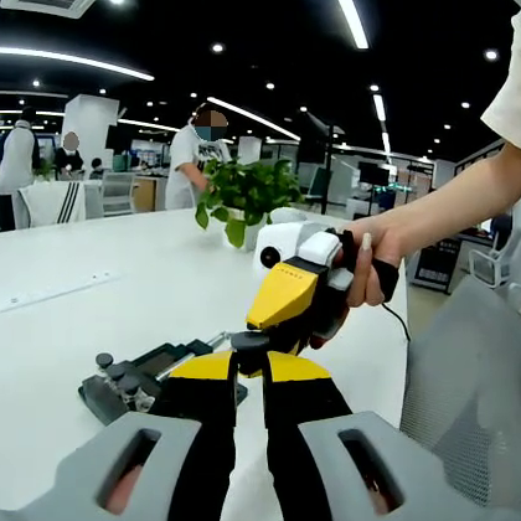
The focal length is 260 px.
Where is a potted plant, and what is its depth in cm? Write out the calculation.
Position in the image: (241, 196)
Endpoints: (199, 204), (288, 205)
Span in the image = √((288 - 199)² + (205 - 204)²) = 89 px
Actual span ≈ 27.3 cm
Depth = focal length × actual span / span in the image = 260 × 27.3 / 89 = 79.8 cm
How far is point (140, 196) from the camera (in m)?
4.059
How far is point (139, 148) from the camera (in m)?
5.128
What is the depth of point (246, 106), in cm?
491.5
